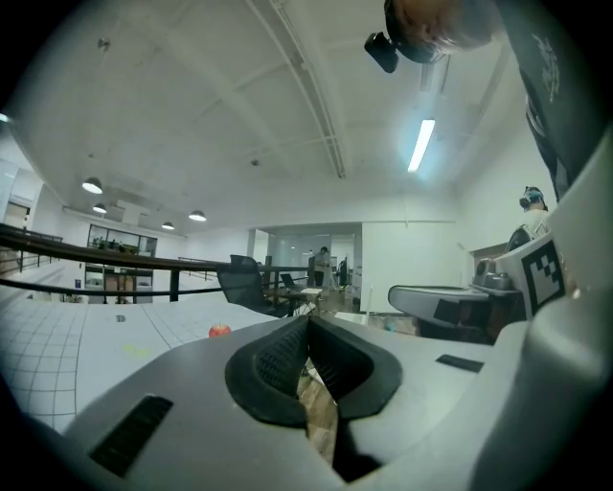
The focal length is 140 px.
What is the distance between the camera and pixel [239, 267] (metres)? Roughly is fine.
1.26 metres
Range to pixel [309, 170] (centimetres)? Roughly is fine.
361 centimetres
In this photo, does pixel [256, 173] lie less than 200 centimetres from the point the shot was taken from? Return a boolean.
false
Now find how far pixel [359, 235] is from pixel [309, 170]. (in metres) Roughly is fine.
2.70 metres
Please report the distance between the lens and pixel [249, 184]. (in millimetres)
4282 millimetres
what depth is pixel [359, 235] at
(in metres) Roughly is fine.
4.80 metres
